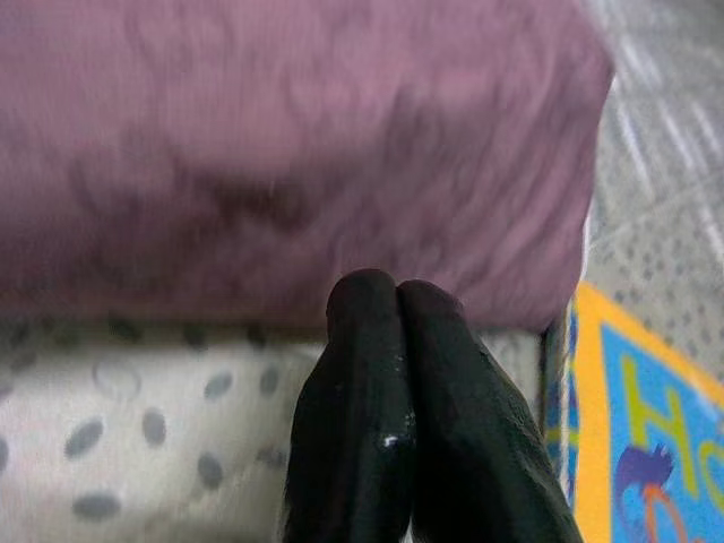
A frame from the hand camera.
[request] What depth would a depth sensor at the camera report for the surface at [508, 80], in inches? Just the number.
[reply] 4.9
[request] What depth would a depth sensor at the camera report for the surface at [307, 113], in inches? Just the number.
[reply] 3.1
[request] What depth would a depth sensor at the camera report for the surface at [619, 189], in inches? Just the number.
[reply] 10.5
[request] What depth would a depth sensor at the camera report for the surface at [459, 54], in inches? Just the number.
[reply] 4.4
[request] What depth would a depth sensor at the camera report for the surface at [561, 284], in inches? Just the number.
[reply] 6.5
